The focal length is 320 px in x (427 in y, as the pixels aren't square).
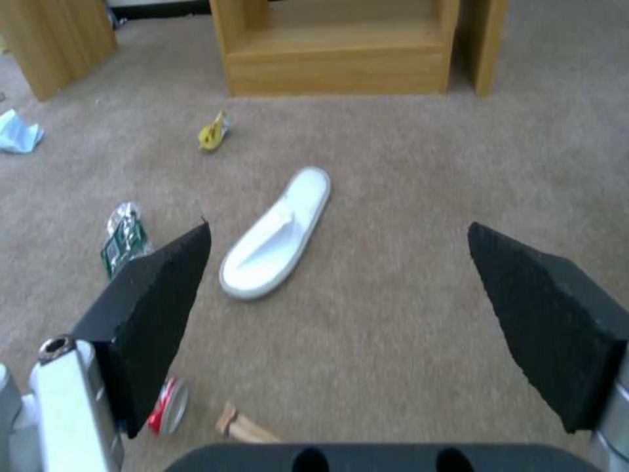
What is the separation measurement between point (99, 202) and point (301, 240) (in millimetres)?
468

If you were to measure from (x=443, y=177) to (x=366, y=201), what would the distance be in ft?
0.499

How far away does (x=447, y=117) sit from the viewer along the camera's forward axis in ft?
2.332

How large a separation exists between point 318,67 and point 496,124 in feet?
1.410

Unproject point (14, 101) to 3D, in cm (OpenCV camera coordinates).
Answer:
(-101.7, -34.1, 106.0)

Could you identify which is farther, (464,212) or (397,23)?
(397,23)

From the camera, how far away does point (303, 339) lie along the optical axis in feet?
1.399

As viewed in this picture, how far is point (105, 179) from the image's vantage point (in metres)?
0.714

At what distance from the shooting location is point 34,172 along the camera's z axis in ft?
2.518

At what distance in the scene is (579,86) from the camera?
2.392 ft

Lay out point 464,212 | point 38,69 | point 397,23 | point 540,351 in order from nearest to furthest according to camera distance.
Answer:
point 540,351 < point 464,212 < point 397,23 < point 38,69

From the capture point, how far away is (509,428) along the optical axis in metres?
0.338

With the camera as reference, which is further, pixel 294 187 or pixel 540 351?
pixel 294 187

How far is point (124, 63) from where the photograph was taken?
1.164 meters

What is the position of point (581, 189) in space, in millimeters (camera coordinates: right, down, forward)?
(460, -60, 535)

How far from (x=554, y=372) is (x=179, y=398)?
1.225ft

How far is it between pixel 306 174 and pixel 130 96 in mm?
717

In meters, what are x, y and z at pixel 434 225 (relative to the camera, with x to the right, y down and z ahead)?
(0.199, -0.012, 0.522)

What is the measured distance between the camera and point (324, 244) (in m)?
0.525

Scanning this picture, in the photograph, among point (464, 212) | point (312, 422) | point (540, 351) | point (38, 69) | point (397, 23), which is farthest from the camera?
point (38, 69)

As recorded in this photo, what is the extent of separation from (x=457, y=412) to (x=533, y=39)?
0.937 m

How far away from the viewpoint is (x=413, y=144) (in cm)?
66.1

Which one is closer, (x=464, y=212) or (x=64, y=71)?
(x=464, y=212)
